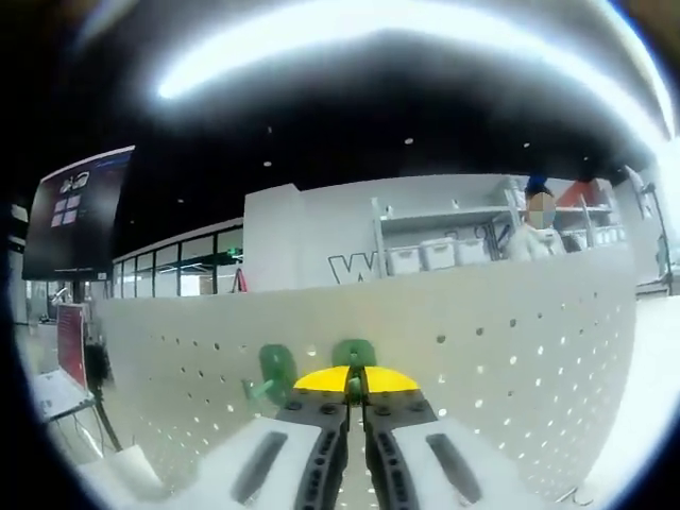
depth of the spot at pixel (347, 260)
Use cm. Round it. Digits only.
269
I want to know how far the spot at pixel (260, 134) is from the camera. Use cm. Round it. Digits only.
187
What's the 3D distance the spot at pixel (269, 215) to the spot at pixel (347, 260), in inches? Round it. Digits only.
47
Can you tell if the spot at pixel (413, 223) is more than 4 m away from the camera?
No
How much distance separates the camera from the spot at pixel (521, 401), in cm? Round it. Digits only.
10
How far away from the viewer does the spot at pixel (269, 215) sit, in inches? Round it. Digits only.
109
